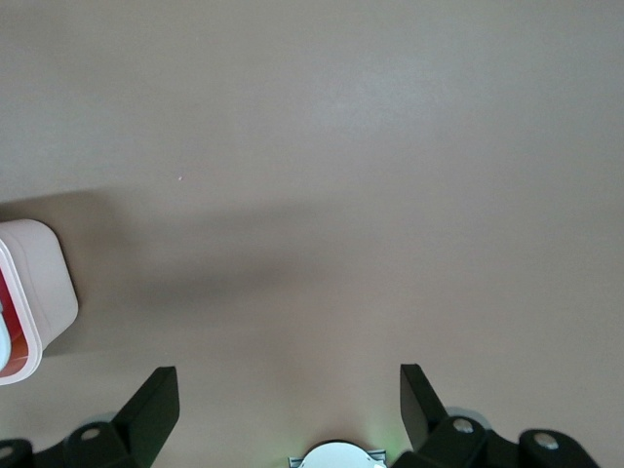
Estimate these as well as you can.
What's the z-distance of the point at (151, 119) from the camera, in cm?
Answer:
57.6 cm
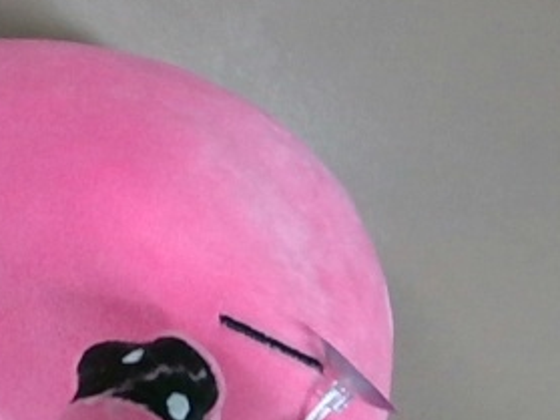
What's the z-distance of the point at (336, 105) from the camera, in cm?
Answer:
40.1 cm
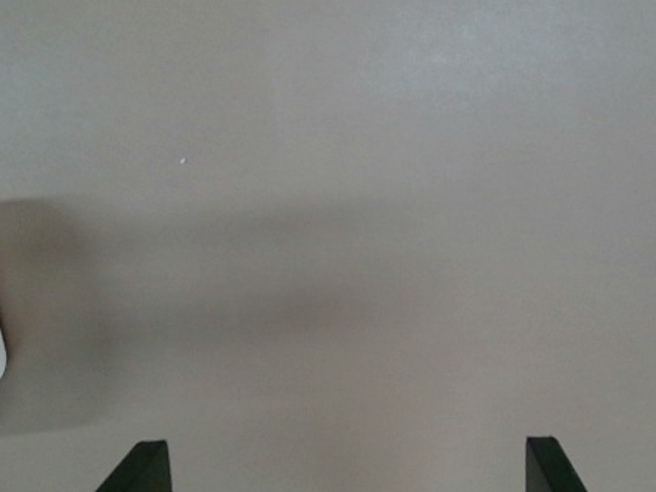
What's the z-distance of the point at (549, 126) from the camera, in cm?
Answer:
57.8 cm
